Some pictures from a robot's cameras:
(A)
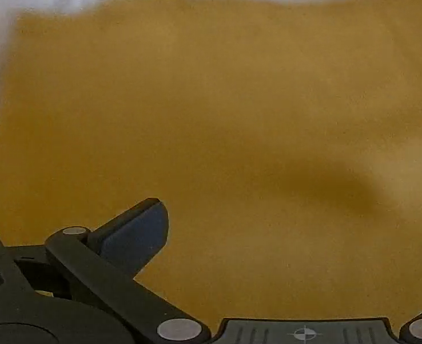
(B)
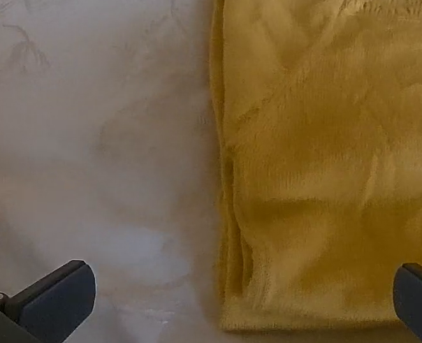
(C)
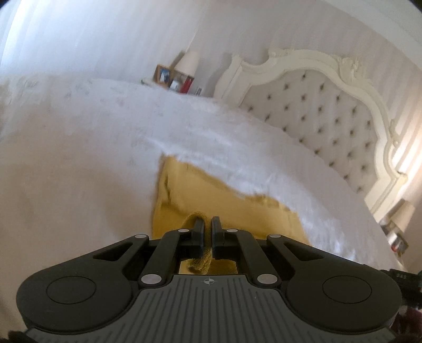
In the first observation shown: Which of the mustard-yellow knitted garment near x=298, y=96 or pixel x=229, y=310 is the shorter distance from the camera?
Pixel x=229, y=310
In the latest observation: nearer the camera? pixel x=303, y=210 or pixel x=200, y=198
Pixel x=200, y=198
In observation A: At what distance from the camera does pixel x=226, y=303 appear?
16.2 cm
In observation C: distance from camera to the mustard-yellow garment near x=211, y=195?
42.2 cm
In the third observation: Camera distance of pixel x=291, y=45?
119.1 cm
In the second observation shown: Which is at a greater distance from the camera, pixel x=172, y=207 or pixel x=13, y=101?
Pixel x=13, y=101
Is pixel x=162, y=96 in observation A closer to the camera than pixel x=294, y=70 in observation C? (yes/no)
Yes
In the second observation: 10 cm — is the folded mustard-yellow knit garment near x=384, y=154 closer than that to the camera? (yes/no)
No
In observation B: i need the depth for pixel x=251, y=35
27.8 cm
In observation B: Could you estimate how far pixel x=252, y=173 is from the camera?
22.2 cm
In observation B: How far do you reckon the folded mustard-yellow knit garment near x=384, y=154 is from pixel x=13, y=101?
21.5 cm
